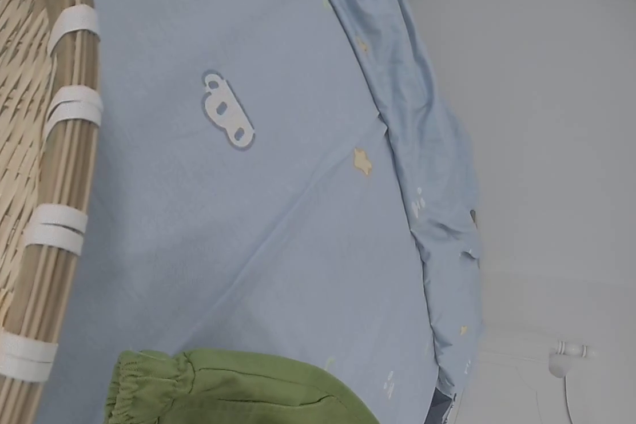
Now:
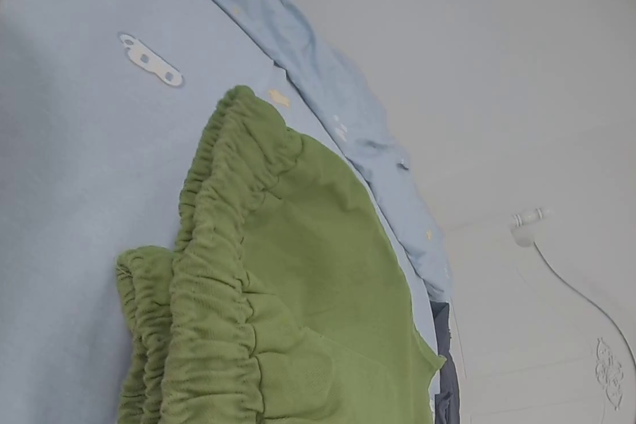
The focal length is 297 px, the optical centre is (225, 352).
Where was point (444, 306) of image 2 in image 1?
[448, 399]
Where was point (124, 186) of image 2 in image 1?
[136, 268]
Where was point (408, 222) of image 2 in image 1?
[447, 312]
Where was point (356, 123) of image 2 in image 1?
[437, 202]
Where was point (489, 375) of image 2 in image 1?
out of view
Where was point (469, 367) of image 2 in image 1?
out of view
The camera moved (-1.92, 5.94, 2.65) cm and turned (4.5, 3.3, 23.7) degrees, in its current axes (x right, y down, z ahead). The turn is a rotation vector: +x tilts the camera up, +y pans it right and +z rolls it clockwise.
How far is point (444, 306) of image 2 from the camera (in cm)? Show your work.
In image 1: (448, 399)
Lens distortion: too large to triangulate
Estimated depth ≈ 64.8 cm
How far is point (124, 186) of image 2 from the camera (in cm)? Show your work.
In image 1: (136, 268)
Lens distortion: too large to triangulate
Estimated depth ≈ 10.7 cm
